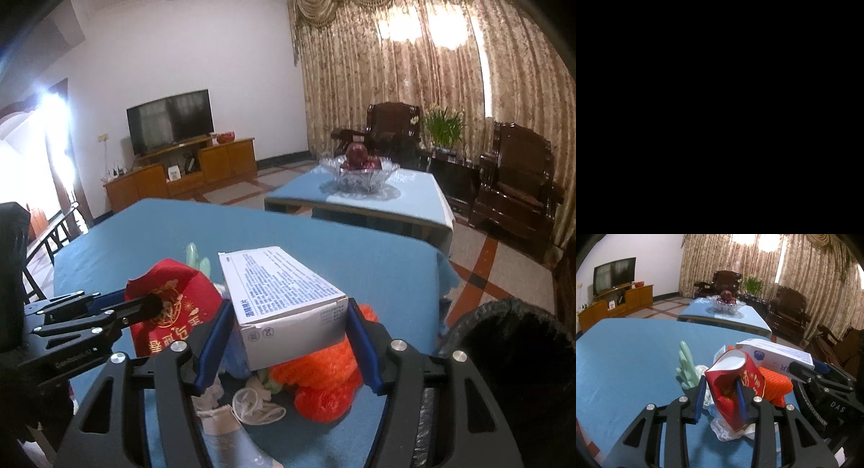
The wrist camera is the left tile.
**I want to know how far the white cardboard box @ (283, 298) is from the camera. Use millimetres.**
The white cardboard box @ (283, 298) sits about 109 mm away.

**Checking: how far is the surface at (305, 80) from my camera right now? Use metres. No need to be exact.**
The depth is 3.11 m.

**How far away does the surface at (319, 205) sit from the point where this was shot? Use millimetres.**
It's roughly 622 mm from the lens.

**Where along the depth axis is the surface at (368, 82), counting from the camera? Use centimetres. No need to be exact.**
Somewhere near 228 cm.

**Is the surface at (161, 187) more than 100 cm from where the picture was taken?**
yes

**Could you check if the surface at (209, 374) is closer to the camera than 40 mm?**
no

